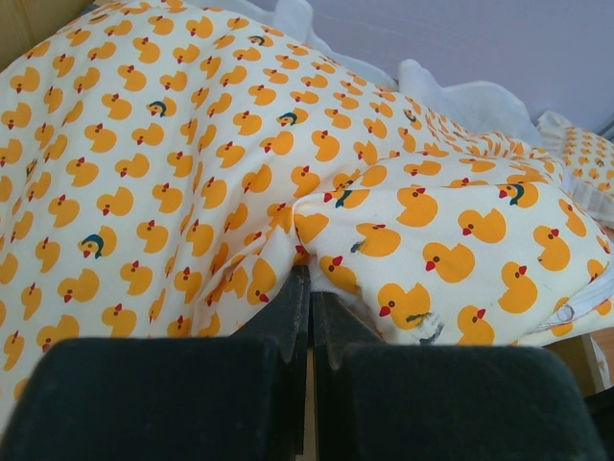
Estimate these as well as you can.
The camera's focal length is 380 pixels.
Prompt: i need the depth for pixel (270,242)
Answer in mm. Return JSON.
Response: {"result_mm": 132}

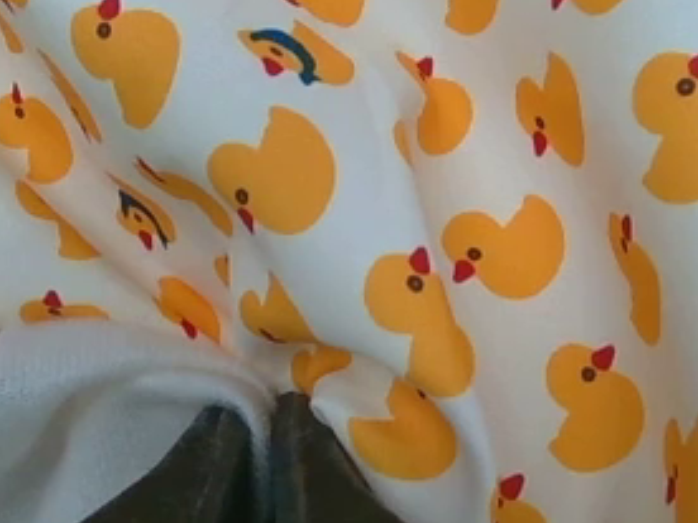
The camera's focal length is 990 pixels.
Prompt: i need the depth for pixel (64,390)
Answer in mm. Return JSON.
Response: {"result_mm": 135}

